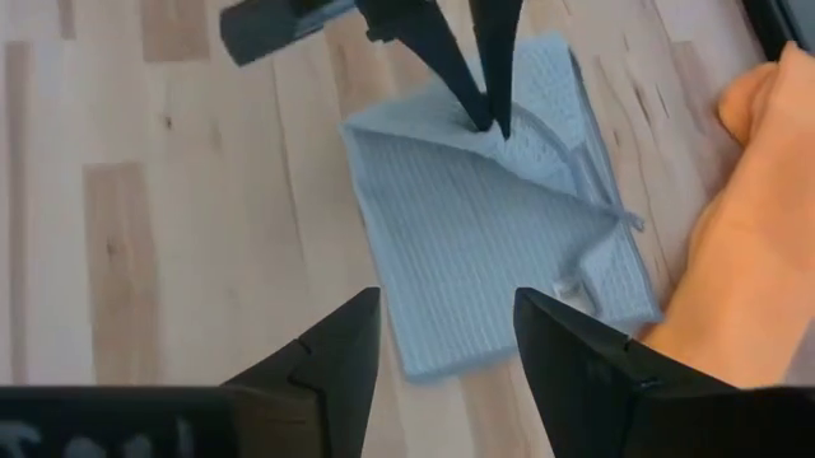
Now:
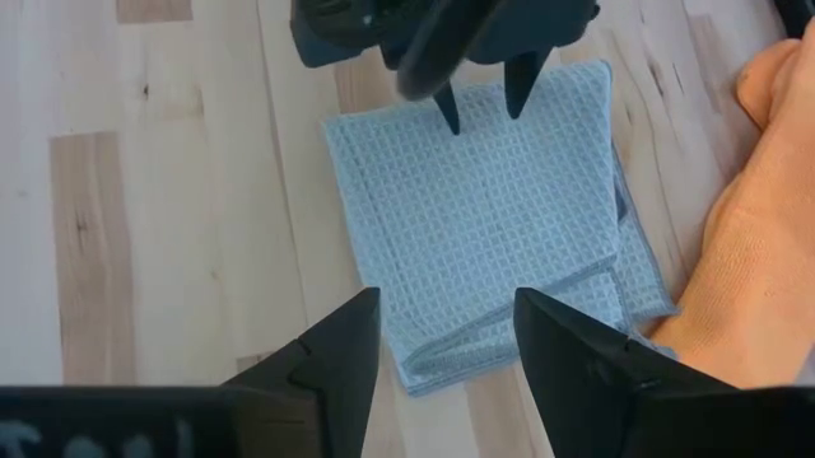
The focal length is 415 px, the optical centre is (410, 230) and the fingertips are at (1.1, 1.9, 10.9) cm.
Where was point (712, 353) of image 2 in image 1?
[699, 356]
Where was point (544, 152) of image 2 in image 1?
[537, 166]
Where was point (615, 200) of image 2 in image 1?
[605, 214]
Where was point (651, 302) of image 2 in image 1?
[639, 308]
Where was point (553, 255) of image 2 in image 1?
[550, 260]
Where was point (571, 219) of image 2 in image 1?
[566, 227]
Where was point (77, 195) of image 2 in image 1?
[107, 220]
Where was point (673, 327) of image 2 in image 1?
[661, 332]
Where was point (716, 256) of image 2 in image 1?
[700, 267]
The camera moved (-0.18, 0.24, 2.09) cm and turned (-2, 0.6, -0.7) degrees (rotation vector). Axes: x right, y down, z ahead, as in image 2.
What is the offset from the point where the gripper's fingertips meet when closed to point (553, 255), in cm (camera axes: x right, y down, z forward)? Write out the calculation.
Match in image 1: (550, 260)
Lens distortion: small
Without the rotation = (550, 260) rotated by (2, -0.6, 0.7) degrees = (545, 247)
Parallax in x = 545 - 553 = -8 px, too small to triangulate
Depth by eye ≈ 28.3 cm
Right of the camera = (x - centre x) × depth / focal length = (553 - 410) × 28.3 / 415 = 9.8 cm
Down from the camera = (y - centre y) × depth / focal length = (255 - 230) × 28.3 / 415 = 1.7 cm
From the fingertips = (right, down, depth) - fingertips = (9.8, 1.7, 28.3) - (1.1, 1.9, 10.9) = (8.7, -0.2, 17.4) cm
Between the fingers? no
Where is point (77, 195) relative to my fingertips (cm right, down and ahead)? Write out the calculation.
Match in image 1: (107, 220)
Lens distortion: small
Without the rotation = (107, 220) rotated by (2, -0.6, 0.7) degrees = (100, 202)
Parallax in x = 100 - 77 = 23 px
Pixels from centre = 100 - 410 = -310 px
Depth = (focal length × move right - pixels from centre × move ahead) / parallax = (415 × (-0.18) - (-310) × 2.09) / 23 = (-74.7 - (-647.9)) / 23 = 573.2 / 23 = 24.9 cm
Right of the camera ≈ -20.3 cm
Down from the camera ≈ -2.2 cm
From the fingertips = (right, down, depth) - fingertips = (-20.3, -2.2, 24.9) - (1.1, 1.9, 10.9) = (-21.4, -4.1, 14.0) cm
Between the fingers? no
